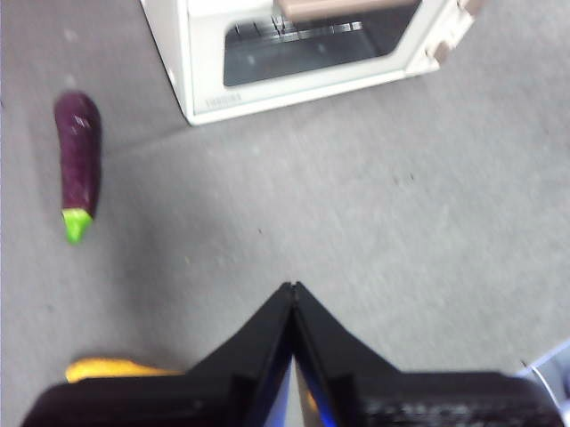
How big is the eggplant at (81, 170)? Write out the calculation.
Real span ≈ 16.0 cm
Opposite edges: (75, 90), (86, 229)
Apparent span = sqrt((86 - 75)^2 + (229 - 90)^2) = 139 px
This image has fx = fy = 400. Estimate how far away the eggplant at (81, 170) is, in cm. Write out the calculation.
Depth = focal length * real span / apparent span = 400 * 16.0 / 139 = 46.0 cm
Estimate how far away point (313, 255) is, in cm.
46.1
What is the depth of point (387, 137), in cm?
54.6
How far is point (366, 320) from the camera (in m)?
0.441
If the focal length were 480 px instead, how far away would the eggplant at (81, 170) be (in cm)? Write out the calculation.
Depth = focal length * real span / apparent span = 480 * 16.0 / 139 = 55.3 cm
